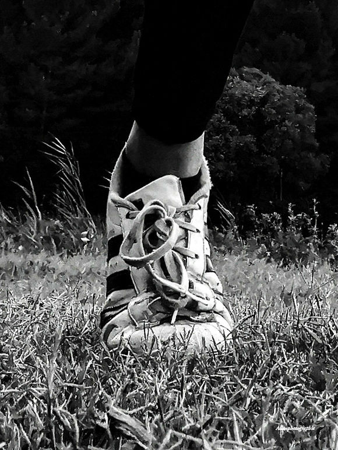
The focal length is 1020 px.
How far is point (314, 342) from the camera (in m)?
0.746
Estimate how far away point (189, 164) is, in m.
0.876
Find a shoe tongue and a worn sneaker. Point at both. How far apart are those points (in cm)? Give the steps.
Shoe tongue: at (161, 192), depth ≈ 83.7 cm
Worn sneaker: at (162, 267), depth ≈ 81.2 cm
Difference in the image plane ≈ 6.1 cm
Depth difference = 83.7 - 81.2 = 2.5 cm
Distance = sqrt(difference in the image plane^2 + depth difference^2) = sqrt(6.1^2 + 2.5^2) = 6.6 cm
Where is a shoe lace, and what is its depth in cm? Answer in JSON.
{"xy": [163, 251], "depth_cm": 79.9}
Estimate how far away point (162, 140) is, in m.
0.851
